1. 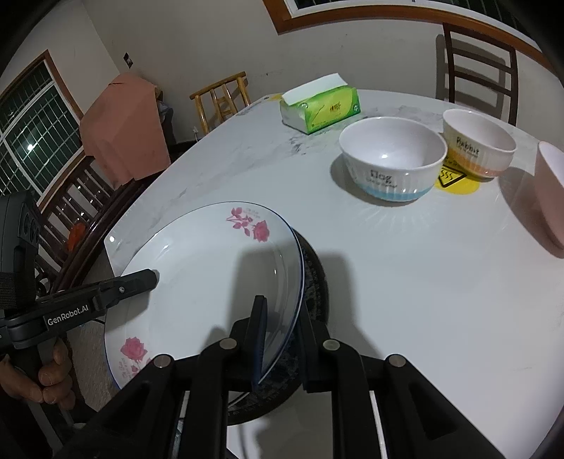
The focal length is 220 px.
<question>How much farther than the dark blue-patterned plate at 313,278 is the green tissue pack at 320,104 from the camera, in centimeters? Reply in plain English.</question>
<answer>by 15.9 cm</answer>
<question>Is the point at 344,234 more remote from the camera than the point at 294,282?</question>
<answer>Yes</answer>
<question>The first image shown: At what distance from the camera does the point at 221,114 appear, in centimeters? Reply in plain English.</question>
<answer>That's 121.4 cm.</answer>
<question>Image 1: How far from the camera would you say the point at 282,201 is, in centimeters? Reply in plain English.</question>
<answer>That's 26.3 cm.</answer>
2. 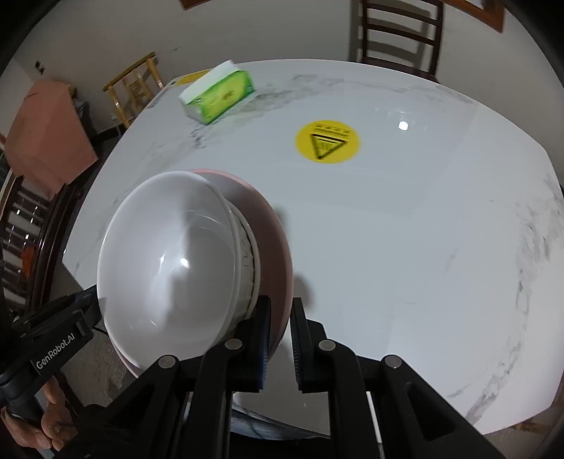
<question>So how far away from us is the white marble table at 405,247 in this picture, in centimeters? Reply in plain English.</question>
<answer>22.3 cm, roughly.</answer>
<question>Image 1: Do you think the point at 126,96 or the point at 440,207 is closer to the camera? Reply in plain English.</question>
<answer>The point at 440,207, by the look of it.</answer>
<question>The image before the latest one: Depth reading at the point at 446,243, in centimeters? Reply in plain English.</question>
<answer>About 15.8 cm.</answer>
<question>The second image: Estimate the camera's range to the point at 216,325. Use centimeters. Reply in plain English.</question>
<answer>Close to 13.8 cm.</answer>
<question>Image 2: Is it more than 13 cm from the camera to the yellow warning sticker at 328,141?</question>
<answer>Yes</answer>
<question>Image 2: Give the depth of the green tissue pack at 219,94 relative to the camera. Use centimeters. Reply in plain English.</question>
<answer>About 32.9 cm.</answer>
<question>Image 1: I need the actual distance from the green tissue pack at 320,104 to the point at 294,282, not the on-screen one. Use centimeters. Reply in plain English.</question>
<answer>Looks like 33.3 cm.</answer>
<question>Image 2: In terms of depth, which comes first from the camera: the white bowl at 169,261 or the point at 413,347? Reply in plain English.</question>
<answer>The white bowl at 169,261 is nearer.</answer>
